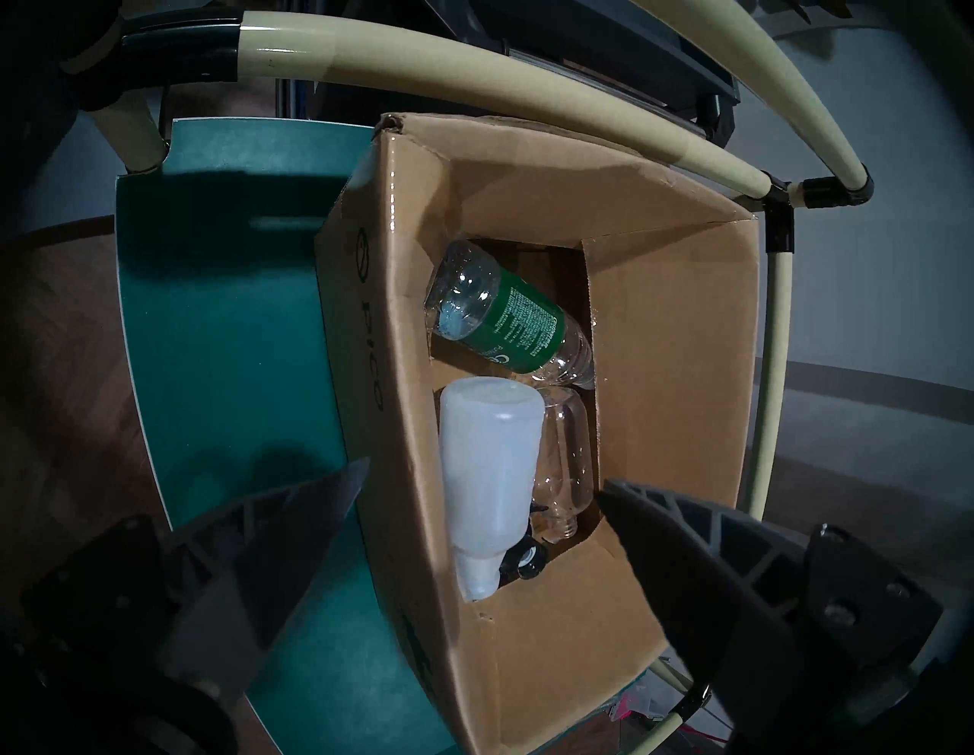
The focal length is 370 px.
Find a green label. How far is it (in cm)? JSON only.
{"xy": [519, 334], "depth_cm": 24.0}
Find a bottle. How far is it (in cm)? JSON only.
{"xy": [481, 308], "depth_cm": 22.4}
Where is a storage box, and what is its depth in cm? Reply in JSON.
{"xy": [644, 252], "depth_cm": 25.4}
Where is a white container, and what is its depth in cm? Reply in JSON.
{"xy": [492, 418], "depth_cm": 22.7}
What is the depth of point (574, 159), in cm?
13.3
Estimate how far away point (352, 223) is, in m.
0.130
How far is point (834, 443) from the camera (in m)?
1.318
